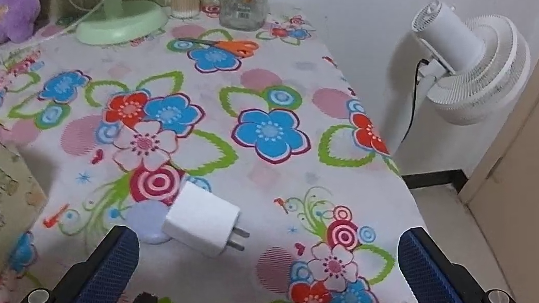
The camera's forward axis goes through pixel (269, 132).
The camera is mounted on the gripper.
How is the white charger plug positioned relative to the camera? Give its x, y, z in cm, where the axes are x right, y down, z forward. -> (-4.7, 5.6, 21.3)
